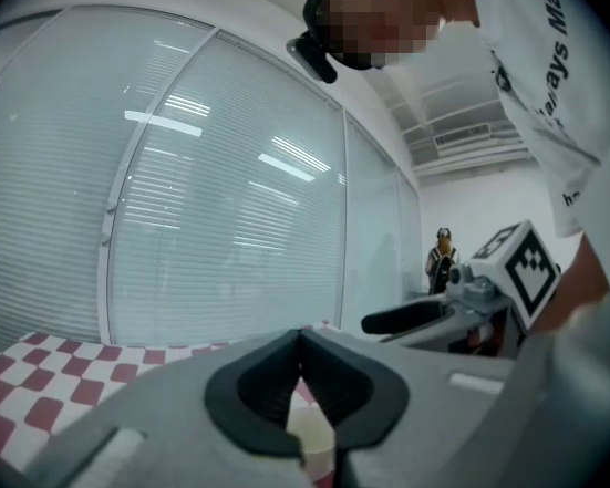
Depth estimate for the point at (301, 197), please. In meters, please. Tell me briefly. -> The estimated depth of the point at (301, 197) from the camera is 0.898 m.
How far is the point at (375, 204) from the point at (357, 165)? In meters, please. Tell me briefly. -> The distance from the point at (375, 204) to the point at (357, 165) is 0.407 m.
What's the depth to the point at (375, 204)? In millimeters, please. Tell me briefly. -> The estimated depth of the point at (375, 204) from the camera is 1509 mm.
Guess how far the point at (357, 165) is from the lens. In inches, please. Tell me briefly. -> The range from the camera to the point at (357, 165) is 52.8 in.
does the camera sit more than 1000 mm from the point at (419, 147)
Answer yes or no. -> Yes
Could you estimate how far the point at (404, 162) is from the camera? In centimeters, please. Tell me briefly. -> The point at (404, 162) appears at a camera distance of 241.5 cm.
